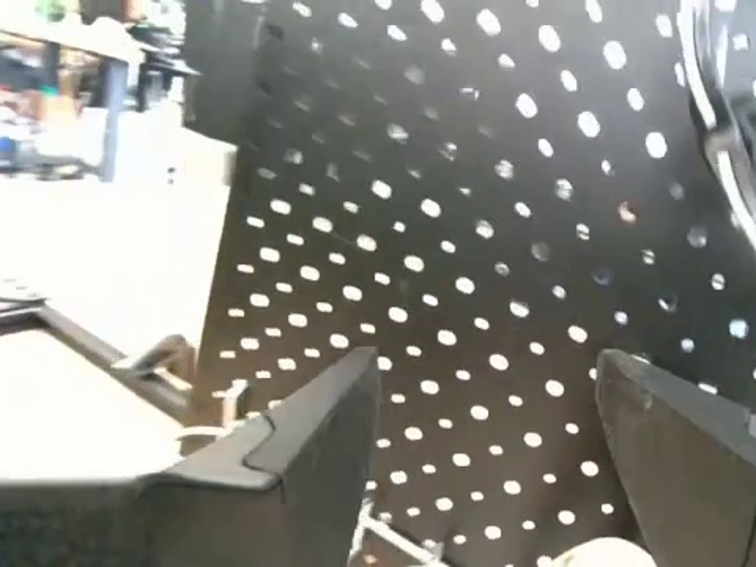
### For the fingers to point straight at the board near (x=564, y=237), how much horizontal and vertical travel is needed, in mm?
Go 35 mm right and 4 mm up.

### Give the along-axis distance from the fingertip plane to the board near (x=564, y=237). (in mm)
Still 95 mm.

